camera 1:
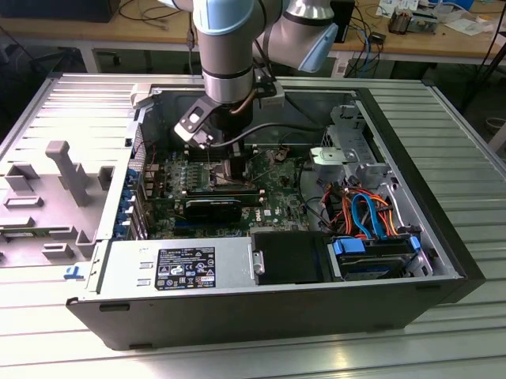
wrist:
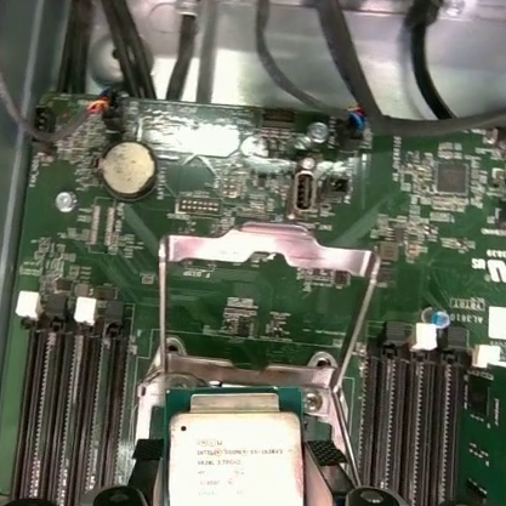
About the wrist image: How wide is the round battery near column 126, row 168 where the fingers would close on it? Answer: 2.1 cm
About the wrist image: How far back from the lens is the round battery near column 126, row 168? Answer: 18.0 cm
